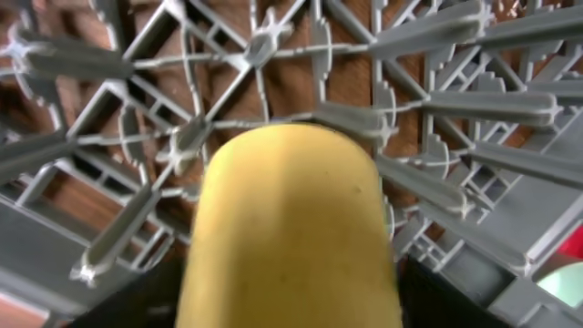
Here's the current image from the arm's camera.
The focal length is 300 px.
(1) Lining up with the yellow cup — what's the left/right and up/down move for the gripper? I need it in cm. No need to be exact. Say it as you would aloud.
Solution: zero centimetres left, two centimetres up
(2) Quick one: depth of the yellow cup? I need it in cm. No need to be exact. Say it as you would aloud.
Solution: eight centimetres
